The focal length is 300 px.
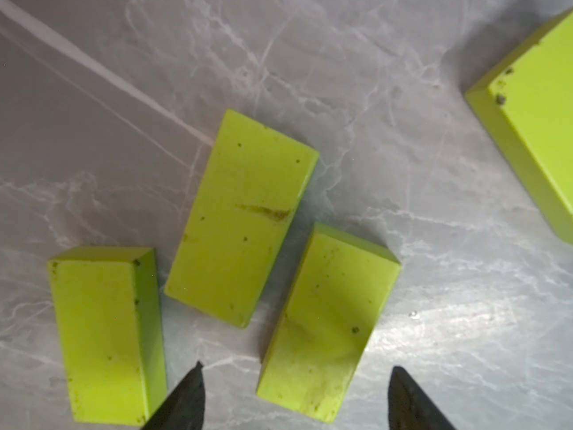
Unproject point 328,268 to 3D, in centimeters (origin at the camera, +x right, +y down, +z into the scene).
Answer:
(1.3, 1.6, 9.3)

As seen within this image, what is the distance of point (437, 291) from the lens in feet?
0.35

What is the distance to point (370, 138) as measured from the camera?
3.84 inches

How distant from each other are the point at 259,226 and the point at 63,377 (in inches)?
4.25

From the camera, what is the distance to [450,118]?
0.09 m

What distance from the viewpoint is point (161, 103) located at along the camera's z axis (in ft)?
0.33

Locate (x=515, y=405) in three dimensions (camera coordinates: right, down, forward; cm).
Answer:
(9.0, 7.0, 11.2)

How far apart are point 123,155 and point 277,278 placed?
2.66 inches

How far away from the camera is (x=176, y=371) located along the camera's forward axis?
0.399 feet

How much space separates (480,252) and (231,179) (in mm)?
88

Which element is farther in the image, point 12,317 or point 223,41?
point 12,317

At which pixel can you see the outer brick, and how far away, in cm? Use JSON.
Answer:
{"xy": [105, 336], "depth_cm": 10.4}

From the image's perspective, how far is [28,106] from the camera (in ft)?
0.34

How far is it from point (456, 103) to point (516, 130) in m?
0.02

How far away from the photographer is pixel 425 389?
11.4 centimetres

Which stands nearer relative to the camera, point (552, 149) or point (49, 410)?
point (552, 149)

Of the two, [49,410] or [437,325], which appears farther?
[49,410]

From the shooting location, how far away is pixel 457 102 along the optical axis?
0.305ft
